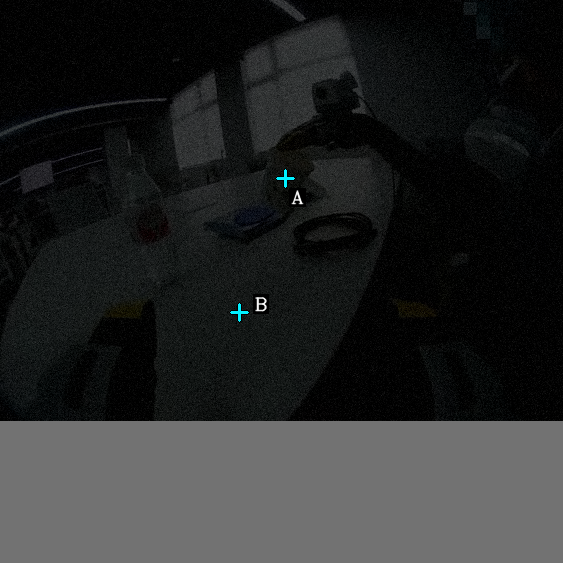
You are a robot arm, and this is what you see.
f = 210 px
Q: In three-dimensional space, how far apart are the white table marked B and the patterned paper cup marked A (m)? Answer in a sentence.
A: The white table marked B and the patterned paper cup marked A are 0.186 m apart.
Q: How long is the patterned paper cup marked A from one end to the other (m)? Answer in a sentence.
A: The true length of the patterned paper cup marked A, not its pixel size, is 0.099 m.
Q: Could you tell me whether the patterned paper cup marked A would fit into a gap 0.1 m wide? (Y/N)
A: Y
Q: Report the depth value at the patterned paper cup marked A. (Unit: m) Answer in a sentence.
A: Relative to the camera, the patterned paper cup marked A sits at a depth of 0.294 m.
